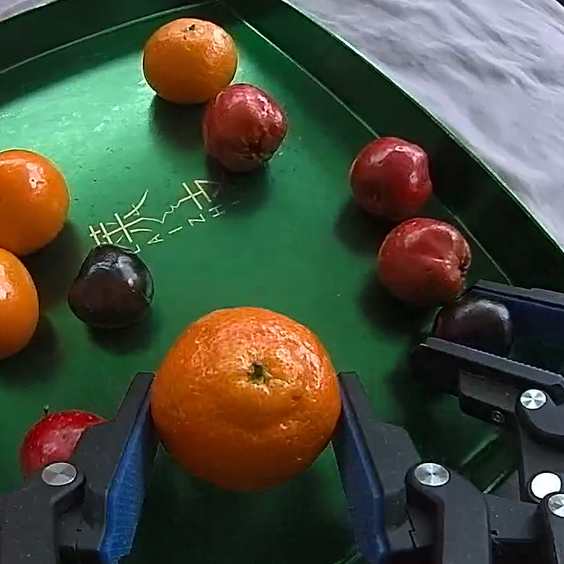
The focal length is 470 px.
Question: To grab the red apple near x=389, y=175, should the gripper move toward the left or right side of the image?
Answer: right

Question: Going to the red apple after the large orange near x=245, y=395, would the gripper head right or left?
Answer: right

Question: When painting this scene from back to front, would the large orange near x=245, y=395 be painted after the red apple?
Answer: yes

